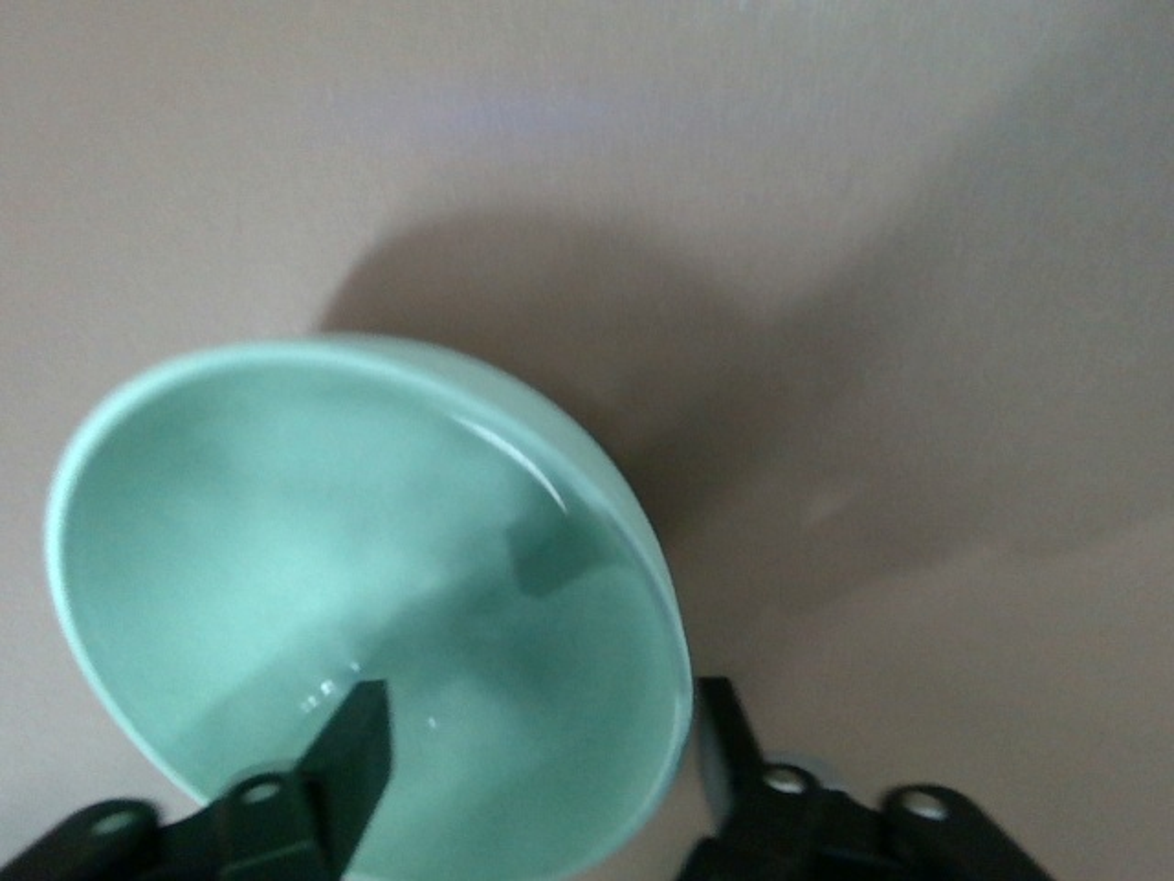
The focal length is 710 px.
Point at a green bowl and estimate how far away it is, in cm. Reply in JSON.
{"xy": [310, 531], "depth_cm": 17.7}
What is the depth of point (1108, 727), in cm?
18.5
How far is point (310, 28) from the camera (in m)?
0.146
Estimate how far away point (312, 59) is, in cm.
14.8
